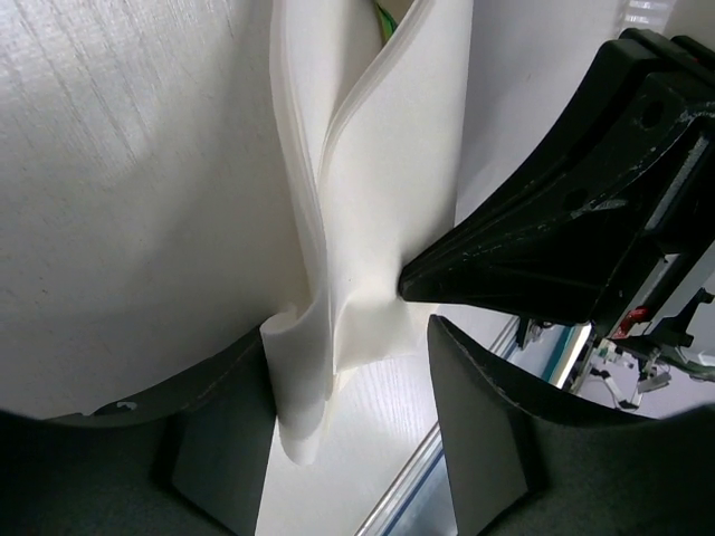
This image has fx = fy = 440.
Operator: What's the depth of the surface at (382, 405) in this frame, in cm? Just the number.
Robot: 26.1
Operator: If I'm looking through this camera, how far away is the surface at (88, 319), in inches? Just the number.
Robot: 3.9
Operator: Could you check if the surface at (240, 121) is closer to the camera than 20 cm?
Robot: yes
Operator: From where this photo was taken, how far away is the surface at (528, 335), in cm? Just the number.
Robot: 49.2
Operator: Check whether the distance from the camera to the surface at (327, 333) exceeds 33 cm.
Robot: no
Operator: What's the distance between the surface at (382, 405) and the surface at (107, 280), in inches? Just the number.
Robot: 7.6
